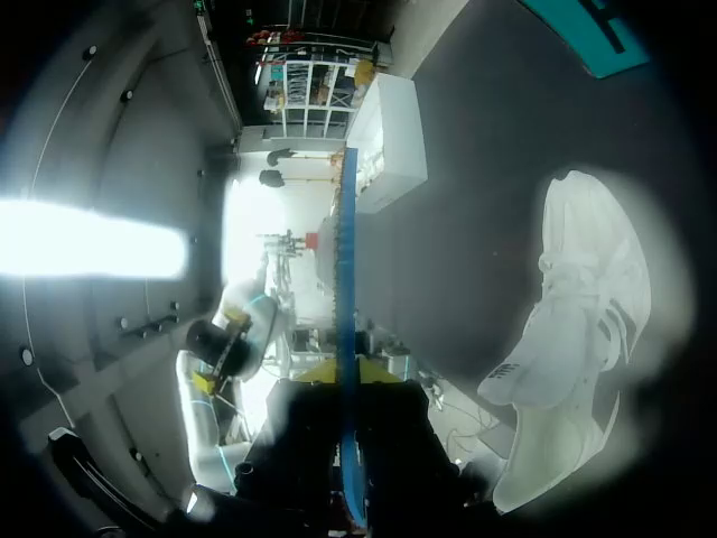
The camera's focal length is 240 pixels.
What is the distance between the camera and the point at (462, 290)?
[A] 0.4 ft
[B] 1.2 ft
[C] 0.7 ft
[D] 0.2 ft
B

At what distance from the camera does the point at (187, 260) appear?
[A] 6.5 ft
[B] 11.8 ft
B

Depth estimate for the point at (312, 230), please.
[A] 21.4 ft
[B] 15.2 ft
B

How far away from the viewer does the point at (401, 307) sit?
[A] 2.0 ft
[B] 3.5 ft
A

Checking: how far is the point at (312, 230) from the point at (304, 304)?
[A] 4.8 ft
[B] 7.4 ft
A

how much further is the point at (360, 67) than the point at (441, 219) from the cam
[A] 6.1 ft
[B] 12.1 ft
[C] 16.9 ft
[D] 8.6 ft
A

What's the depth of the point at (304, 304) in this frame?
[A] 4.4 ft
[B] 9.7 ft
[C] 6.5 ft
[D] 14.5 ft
D

